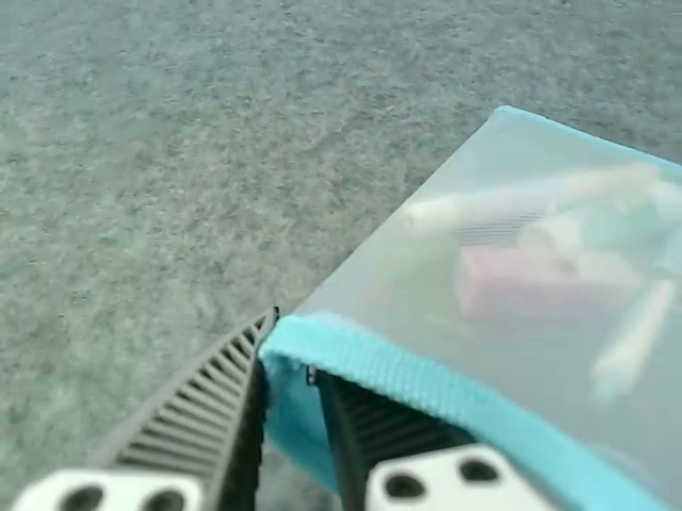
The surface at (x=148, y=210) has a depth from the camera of 22.9 cm.
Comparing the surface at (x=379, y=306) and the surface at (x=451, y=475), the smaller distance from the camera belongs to the surface at (x=451, y=475).
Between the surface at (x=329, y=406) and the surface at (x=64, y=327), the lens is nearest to the surface at (x=329, y=406).
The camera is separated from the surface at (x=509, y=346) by 18.8 cm.
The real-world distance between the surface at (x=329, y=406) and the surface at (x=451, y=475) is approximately 3.3 cm.
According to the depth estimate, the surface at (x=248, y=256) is 21.8 cm from the camera.
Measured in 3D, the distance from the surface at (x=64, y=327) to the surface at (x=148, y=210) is 6.4 cm.
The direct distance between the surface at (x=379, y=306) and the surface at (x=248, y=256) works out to 6.5 cm.
